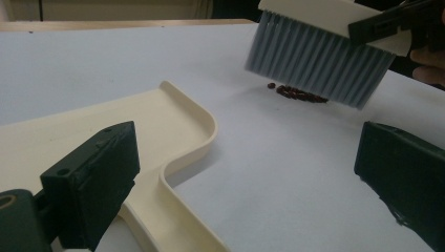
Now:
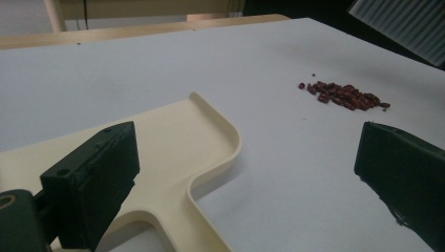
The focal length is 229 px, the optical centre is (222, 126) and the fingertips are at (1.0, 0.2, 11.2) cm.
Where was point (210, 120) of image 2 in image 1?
[182, 108]
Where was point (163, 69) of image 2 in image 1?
[130, 61]
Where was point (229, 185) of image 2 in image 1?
[206, 171]
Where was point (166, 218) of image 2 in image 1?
[139, 209]
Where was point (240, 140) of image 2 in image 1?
[216, 126]
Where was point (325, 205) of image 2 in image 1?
[307, 191]
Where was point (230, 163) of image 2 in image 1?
[206, 147]
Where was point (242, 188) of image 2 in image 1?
[221, 174]
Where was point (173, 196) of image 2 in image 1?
[145, 185]
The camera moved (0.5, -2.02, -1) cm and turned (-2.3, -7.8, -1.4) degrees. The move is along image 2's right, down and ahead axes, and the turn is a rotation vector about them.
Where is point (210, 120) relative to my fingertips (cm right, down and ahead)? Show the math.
In image 1: (182, 108)
Lens distortion: small
With the camera's turn undone = (182, 108) rotated by (2.3, 7.8, 1.4) degrees = (214, 98)
Shift in y = 98 - 120 = -22 px
Pixels from centre = 98 - 126 = -28 px
Depth = (focal length * move down - pixels from centre * move ahead) / shift = (229 * (-2.02) - (-28) * (-1)) / (-22) = (-462.58 - 28) / (-22) = -490.58 / (-22) = 22.3 cm
Right of the camera = (x - centre x) * depth / focal length = (210 - 222) * 22.3 / 229 = -1.2 cm
Down from the camera = (y - centre y) * depth / focal length = (120 - 126) * 22.3 / 229 = -0.6 cm
From the fingertips = (right, down, depth) - fingertips = (-1.2, -0.6, 22.3) - (1.0, 0.2, 11.2) = (-2.2, -0.8, 11.1) cm
Between the fingers? no
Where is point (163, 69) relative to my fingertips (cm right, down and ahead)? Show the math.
In image 1: (130, 61)
Lens distortion: small
With the camera's turn undone = (130, 61) rotated by (2.3, 7.8, 1.4) degrees = (165, 52)
Shift in y = 52 - 69 = -17 px
Pixels from centre = 52 - 126 = -74 px
Depth = (focal length * move down - pixels from centre * move ahead) / shift = (229 * (-2.02) - (-74) * (-1)) / (-17) = (-462.58 - 74) / (-17) = -536.58 / (-17) = 31.6 cm
Right of the camera = (x - centre x) * depth / focal length = (163 - 222) * 31.6 / 229 = -8.1 cm
Down from the camera = (y - centre y) * depth / focal length = (69 - 126) * 31.6 / 229 = -7.9 cm
From the fingertips = (right, down, depth) - fingertips = (-8.1, -7.9, 31.6) - (1.0, 0.2, 11.2) = (-9.1, -8.1, 20.4) cm
Between the fingers? no
